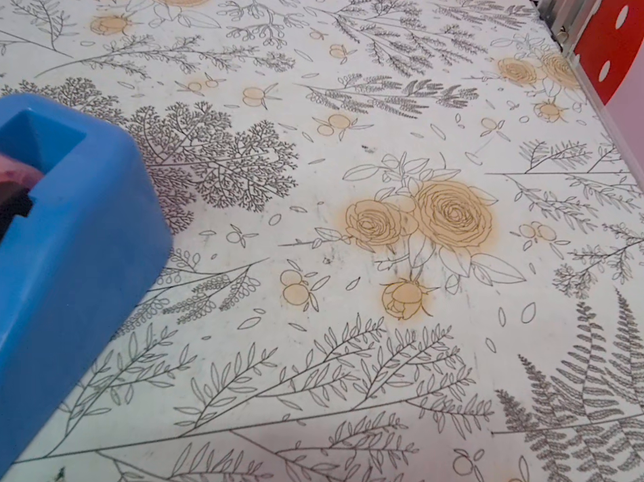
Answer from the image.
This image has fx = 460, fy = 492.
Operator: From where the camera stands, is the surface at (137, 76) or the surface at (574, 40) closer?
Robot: Depth-wise, of the surface at (137, 76) and the surface at (574, 40), the nearer is the surface at (137, 76).
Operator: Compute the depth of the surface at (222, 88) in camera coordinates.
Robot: The surface at (222, 88) is at a depth of 260 mm.
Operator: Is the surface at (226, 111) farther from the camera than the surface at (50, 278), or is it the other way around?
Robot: Given the surface at (226, 111) and the surface at (50, 278), the farther one from the lens is the surface at (226, 111).
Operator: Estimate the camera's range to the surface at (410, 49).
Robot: The surface at (410, 49) is at a depth of 314 mm.
